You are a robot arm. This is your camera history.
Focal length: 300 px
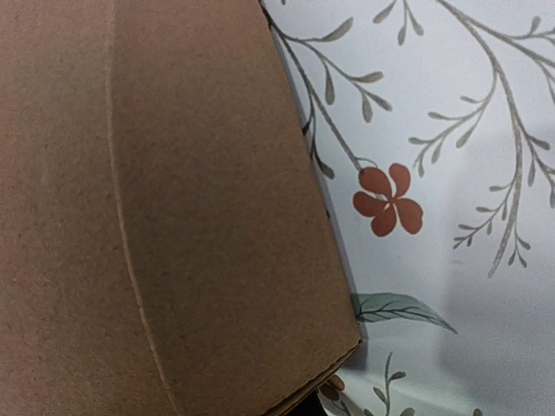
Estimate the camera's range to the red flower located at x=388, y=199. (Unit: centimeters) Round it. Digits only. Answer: 7
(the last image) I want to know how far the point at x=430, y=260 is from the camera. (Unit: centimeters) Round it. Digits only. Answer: 6
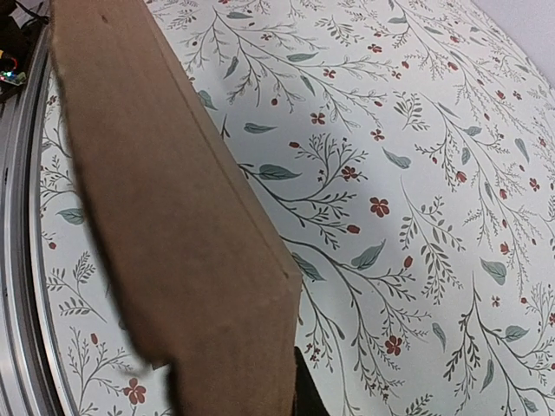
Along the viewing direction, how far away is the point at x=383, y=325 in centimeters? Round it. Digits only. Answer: 19
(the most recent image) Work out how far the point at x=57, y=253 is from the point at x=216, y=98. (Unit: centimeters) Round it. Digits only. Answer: 20
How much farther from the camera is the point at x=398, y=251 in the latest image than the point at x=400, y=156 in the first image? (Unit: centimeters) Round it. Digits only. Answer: 14
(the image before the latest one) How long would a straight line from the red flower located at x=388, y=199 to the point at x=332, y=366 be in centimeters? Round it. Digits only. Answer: 4
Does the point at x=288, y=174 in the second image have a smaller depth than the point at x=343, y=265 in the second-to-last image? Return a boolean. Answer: false
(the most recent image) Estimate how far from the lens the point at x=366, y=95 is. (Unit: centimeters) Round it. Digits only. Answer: 26
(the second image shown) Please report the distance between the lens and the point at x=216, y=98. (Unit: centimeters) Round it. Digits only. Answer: 26
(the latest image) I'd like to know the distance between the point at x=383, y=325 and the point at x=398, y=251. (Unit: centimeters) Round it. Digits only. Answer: 6
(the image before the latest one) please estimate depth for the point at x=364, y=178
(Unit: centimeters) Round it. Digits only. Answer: 7
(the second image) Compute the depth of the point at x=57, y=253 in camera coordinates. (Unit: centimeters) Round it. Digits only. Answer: 20
